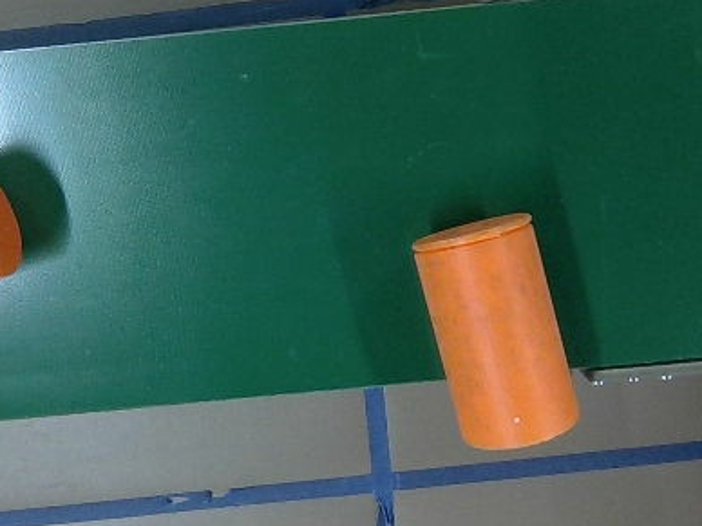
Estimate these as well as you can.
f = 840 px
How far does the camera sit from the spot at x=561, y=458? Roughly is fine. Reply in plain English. The spot at x=561, y=458 is at a depth of 43 cm.
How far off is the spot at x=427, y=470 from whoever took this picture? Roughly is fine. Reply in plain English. The spot at x=427, y=470 has a depth from the camera of 43 cm.
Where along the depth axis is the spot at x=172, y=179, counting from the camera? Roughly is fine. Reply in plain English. The distance from the camera to the spot at x=172, y=179 is 34 cm.
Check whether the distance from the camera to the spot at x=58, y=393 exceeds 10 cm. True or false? True
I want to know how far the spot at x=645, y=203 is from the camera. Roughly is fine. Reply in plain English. The distance from the camera to the spot at x=645, y=203 is 34 cm.
